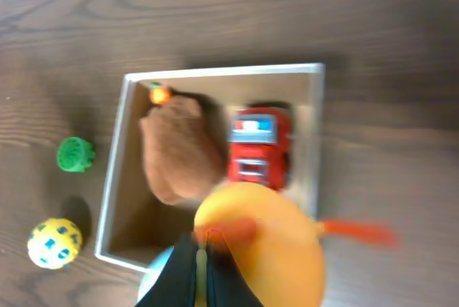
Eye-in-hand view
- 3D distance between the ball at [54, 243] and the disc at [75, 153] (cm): 12.5
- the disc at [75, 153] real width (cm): 5.8
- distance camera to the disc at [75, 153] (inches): 15.8
